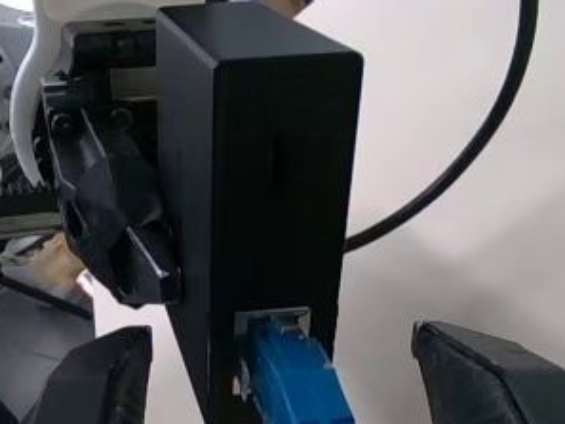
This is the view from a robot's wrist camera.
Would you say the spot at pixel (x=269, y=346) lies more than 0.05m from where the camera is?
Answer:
Yep
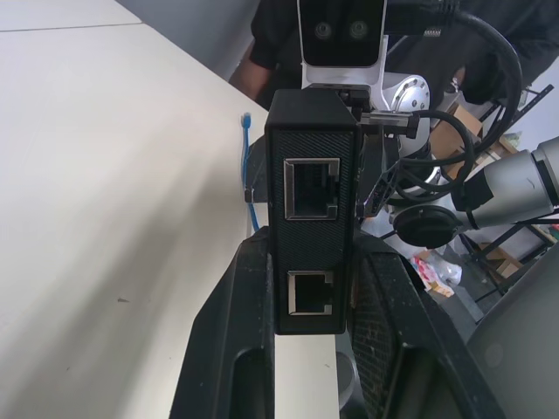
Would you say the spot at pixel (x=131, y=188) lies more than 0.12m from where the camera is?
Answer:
Yep
